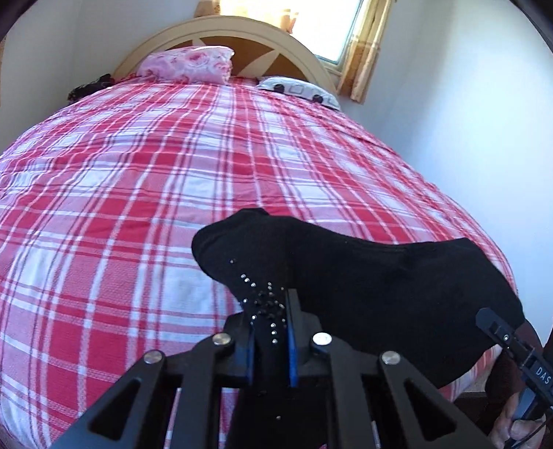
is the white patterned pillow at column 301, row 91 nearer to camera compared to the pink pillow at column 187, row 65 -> No.
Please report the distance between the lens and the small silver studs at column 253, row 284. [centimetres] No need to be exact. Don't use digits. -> Eleven centimetres.
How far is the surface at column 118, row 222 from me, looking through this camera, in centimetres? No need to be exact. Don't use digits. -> Twenty centimetres.
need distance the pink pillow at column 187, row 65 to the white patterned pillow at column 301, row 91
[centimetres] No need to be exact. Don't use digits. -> Seventy-five centimetres.
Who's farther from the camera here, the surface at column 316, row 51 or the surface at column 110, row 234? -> The surface at column 316, row 51.
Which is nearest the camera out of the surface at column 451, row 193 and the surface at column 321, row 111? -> The surface at column 321, row 111.
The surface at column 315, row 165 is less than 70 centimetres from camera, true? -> Yes.
